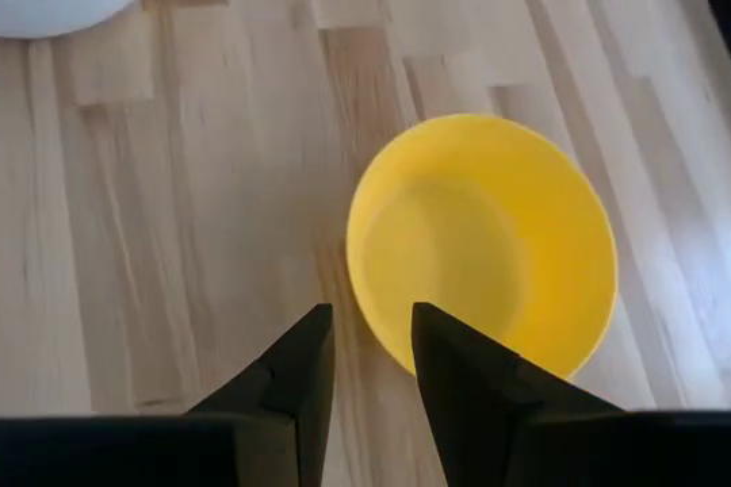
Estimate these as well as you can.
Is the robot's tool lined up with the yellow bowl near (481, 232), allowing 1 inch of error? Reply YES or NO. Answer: NO
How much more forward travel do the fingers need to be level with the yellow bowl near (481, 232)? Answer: 11.8 centimeters forward.
